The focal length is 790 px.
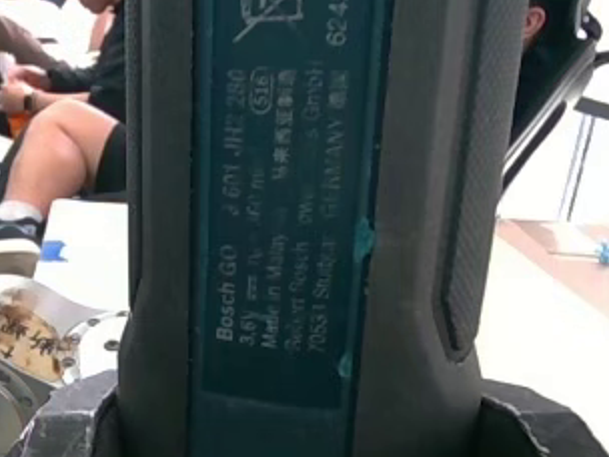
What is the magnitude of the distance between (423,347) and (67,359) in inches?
8.49

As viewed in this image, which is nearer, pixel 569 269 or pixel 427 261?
pixel 427 261

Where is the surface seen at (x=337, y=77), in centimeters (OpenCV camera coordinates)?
(0.3, -1.2, 6.4)

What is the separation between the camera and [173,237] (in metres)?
0.068

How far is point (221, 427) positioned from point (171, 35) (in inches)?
1.36

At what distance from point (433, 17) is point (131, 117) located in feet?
0.088

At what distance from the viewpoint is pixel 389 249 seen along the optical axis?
0.066 metres

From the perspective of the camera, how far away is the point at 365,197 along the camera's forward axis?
0.065m

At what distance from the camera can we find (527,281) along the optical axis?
620mm

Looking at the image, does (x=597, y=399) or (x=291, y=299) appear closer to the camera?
(x=291, y=299)

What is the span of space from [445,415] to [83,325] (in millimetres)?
217

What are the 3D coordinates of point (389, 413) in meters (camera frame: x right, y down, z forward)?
(0.008, 0.017, 0.070)

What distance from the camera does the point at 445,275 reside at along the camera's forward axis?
0.069 meters

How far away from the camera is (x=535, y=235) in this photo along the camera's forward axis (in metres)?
0.745

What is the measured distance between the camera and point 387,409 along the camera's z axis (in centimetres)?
7.0

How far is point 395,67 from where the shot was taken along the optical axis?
0.210ft

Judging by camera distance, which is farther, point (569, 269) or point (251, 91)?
point (569, 269)

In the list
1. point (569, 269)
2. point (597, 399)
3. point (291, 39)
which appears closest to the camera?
point (291, 39)

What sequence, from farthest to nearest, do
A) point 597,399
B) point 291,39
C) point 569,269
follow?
point 569,269, point 597,399, point 291,39

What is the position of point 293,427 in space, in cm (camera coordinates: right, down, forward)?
(-0.1, 1.8, 7.0)

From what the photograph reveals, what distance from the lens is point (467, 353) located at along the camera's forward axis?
7.4 cm
